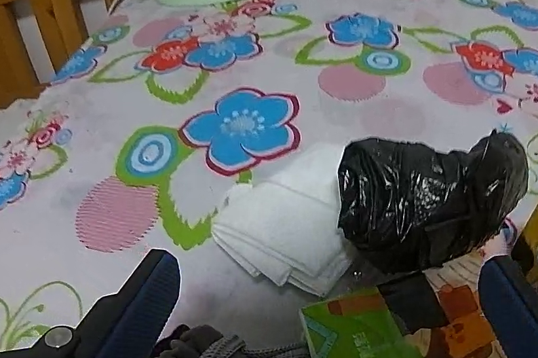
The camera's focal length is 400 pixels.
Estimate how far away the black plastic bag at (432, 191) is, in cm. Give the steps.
Real size ~ 4.5 cm
Edges: (430, 147), (436, 266)
Size in the image = sqrt((436 - 430)**2 + (266 - 147)**2) = 119 px
Distance from the camera = focal length * real size / size in the image = 400 * 4.5 / 119 = 15.1 cm
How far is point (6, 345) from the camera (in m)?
0.139
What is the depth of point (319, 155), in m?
0.196
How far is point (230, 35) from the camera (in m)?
0.388
